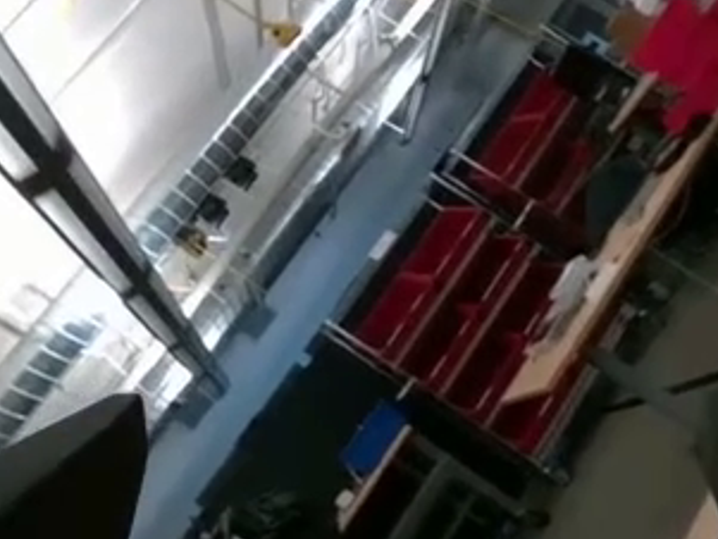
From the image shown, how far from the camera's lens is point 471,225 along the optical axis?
4.84 metres

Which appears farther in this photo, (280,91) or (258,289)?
(258,289)

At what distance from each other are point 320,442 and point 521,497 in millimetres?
1205

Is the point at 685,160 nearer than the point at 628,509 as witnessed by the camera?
Yes

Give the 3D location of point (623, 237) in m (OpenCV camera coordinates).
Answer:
(0.984, -0.118, 2.887)

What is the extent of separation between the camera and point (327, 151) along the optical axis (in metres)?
5.23

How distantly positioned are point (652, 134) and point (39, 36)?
2648 millimetres

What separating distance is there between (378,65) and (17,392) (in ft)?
10.29

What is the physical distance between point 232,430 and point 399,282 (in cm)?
140.4

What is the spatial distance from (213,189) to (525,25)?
97.59 inches

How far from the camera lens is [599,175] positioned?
3459mm

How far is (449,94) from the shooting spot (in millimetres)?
5396

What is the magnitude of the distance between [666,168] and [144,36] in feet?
7.64

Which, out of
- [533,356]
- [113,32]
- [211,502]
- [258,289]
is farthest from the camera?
[258,289]

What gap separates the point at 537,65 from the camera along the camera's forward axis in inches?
207.58

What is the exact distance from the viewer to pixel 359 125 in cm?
525.7

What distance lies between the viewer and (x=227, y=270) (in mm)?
4985

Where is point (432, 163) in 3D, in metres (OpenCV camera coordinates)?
(0.495, -0.714, 5.242)

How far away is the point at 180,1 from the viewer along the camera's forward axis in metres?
3.62

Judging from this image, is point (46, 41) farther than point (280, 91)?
No

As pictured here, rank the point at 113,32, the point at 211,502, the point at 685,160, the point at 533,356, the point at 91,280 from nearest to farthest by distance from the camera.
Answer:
the point at 685,160
the point at 533,356
the point at 113,32
the point at 91,280
the point at 211,502

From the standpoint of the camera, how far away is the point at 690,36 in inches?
114.13

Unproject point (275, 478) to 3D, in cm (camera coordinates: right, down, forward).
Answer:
(-49.9, 124.2, 454.2)
